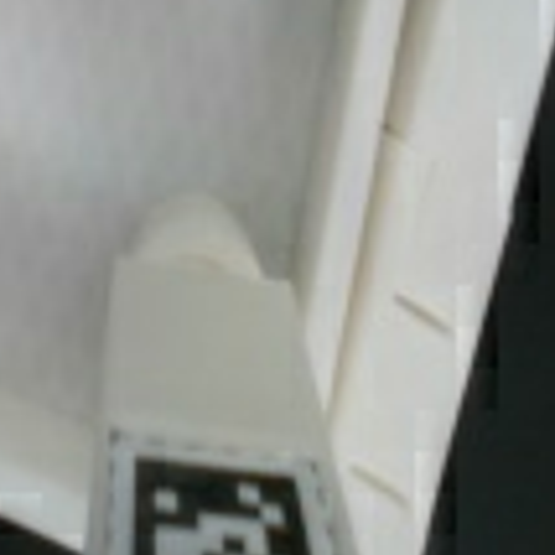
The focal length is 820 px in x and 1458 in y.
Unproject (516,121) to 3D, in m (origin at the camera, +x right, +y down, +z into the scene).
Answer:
(0.044, -0.016, 0.161)

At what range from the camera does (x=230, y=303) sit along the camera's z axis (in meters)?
0.14

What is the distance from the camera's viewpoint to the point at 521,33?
0.522 ft

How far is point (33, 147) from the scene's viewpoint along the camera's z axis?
175mm

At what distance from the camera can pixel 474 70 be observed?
0.16 m

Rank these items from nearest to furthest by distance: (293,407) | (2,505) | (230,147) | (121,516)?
(121,516) → (293,407) → (2,505) → (230,147)

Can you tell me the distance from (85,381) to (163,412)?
0.07 m

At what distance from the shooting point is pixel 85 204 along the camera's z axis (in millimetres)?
177

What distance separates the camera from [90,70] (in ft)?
0.57

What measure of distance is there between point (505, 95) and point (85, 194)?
0.282ft

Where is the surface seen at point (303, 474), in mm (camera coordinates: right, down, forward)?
(3, 14, 107)

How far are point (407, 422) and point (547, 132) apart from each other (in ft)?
0.18

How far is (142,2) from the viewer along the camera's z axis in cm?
17.5

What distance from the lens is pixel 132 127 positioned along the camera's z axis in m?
0.18

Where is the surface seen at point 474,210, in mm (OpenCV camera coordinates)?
(37, -7, 161)

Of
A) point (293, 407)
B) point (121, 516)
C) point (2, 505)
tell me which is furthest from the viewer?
point (2, 505)

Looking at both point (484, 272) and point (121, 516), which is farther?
point (484, 272)

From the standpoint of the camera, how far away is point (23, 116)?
174 mm

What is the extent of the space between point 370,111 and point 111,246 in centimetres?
5.9

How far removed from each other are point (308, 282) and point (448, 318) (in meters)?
0.03

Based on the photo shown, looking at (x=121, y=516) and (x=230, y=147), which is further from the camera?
(x=230, y=147)

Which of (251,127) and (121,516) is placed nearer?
(121,516)
